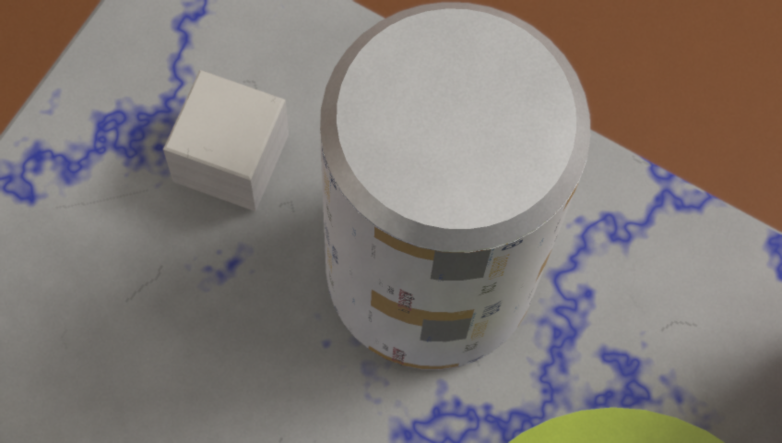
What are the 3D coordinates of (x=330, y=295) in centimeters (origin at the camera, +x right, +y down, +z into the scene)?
(-1.9, 2.3, 46.2)

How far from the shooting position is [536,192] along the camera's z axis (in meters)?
0.351

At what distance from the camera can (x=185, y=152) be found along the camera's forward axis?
452 mm

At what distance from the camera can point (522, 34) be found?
36.5 cm

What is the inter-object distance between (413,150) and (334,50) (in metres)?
0.151

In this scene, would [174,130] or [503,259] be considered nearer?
[503,259]

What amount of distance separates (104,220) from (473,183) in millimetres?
166

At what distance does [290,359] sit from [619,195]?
4.70 inches

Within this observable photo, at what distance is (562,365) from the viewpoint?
462mm

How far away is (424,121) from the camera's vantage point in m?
0.356

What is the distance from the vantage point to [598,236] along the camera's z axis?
477 millimetres

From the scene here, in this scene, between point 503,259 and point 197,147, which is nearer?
point 503,259

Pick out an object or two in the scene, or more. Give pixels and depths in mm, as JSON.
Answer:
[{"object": "can", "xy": [446, 179], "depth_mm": 351}]

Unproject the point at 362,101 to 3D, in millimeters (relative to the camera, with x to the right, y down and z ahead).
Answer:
(-7, -29, 357)

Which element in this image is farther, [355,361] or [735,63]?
[735,63]

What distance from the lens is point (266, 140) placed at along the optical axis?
0.455m

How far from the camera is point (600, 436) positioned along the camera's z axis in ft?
1.412

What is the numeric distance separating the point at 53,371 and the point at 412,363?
0.364ft
